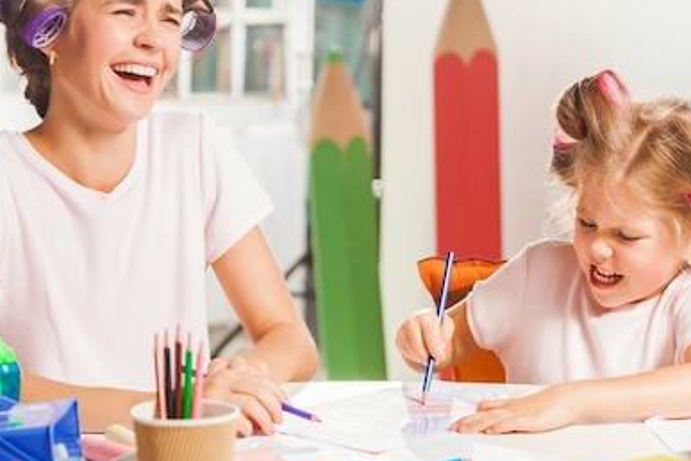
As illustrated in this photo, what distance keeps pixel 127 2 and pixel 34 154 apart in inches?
8.6

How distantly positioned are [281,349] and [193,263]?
0.63ft

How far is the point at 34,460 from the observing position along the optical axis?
1.20m

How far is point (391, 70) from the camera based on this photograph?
3569 mm

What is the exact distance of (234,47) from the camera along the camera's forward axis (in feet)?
12.4

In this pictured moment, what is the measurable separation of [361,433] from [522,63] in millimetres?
2165

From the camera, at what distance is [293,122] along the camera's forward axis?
378 centimetres

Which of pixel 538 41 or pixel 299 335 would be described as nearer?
pixel 299 335

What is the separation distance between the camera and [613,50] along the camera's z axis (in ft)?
11.7

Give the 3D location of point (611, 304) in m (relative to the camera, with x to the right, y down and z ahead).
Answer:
(0.32, 0.09, 1.91)

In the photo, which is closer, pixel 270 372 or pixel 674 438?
pixel 674 438

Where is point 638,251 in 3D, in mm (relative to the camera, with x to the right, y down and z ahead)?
(341, 24, 1859)

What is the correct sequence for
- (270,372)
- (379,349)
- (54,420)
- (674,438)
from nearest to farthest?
(54,420)
(674,438)
(270,372)
(379,349)

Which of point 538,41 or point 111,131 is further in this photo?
point 538,41

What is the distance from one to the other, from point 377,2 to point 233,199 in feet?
5.28

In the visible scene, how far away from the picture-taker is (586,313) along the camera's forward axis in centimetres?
197

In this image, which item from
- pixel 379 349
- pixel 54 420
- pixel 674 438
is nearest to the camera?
pixel 54 420

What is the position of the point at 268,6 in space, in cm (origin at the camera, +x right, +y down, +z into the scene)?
(-18, -53, 377)

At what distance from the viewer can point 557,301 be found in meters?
1.99

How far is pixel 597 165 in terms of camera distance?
1.91 meters

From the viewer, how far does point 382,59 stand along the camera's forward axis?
141 inches

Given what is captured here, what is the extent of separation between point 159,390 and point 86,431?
1.47 feet

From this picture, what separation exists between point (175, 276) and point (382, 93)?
1640 mm
